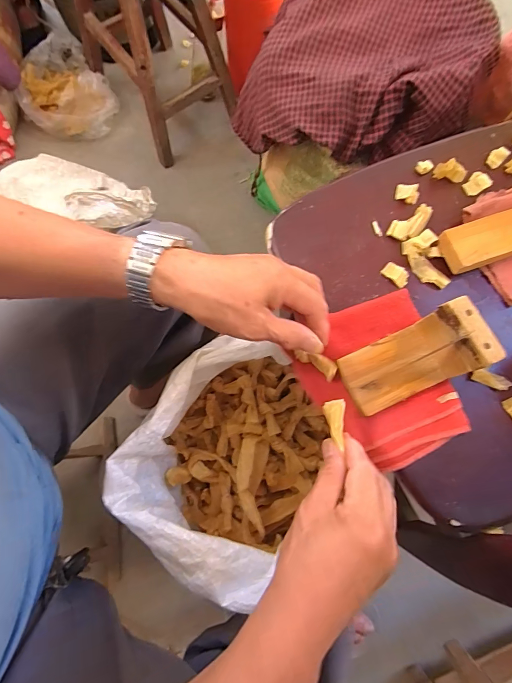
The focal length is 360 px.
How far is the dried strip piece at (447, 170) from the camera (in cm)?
42.0
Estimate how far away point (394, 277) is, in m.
0.390
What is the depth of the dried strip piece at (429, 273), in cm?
39.4
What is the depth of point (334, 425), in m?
0.299
